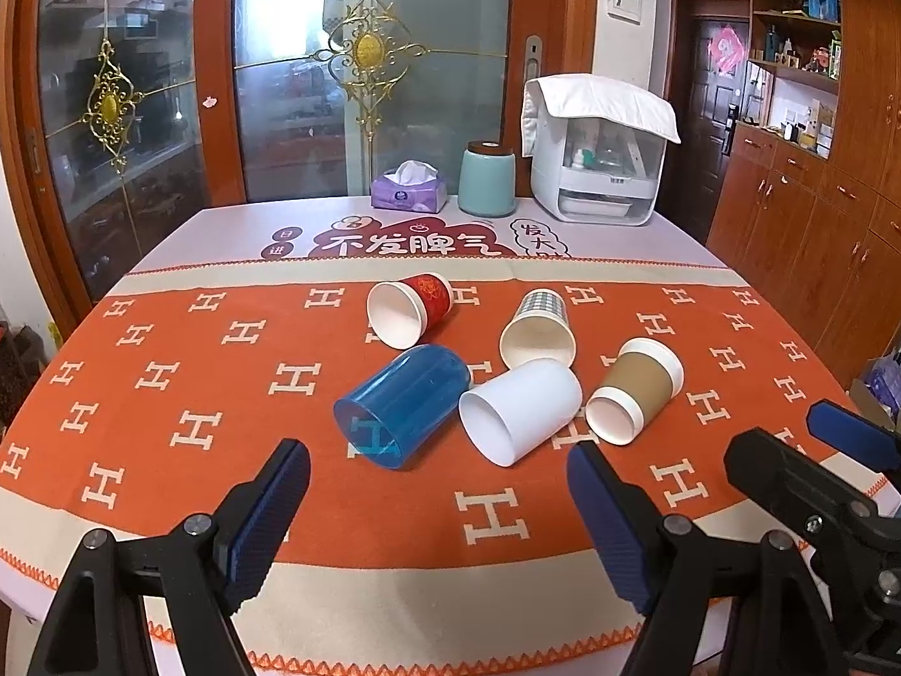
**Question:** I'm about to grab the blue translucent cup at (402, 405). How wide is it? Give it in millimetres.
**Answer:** Probably around 64mm.

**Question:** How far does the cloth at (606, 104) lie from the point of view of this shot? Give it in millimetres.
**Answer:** Approximately 607mm.

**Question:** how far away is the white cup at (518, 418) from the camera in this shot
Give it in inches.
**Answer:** 11.5in from the camera.

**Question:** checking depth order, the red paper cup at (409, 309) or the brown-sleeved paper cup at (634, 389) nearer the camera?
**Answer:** Looks like the brown-sleeved paper cup.

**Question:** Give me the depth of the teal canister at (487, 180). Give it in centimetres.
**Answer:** Its depth is about 71.8cm.

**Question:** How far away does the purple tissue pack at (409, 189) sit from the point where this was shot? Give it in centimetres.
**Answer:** Roughly 74.7cm.

